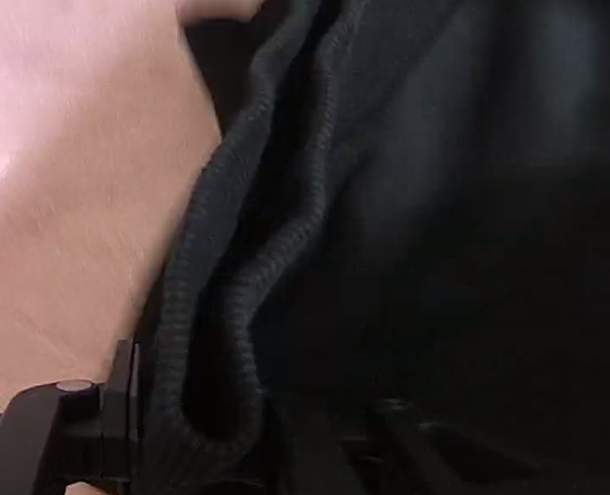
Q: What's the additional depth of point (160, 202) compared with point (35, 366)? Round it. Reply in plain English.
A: by 5 cm
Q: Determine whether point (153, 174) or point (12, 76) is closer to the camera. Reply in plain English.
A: Point (153, 174) sits closer.
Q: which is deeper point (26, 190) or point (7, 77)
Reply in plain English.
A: Point (7, 77) is further away.
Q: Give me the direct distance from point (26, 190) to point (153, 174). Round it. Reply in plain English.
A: 8 cm or so.
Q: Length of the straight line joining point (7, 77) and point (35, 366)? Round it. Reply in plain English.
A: Straight line: 25 cm.
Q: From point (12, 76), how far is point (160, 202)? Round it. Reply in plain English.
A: The distance is about 19 cm.
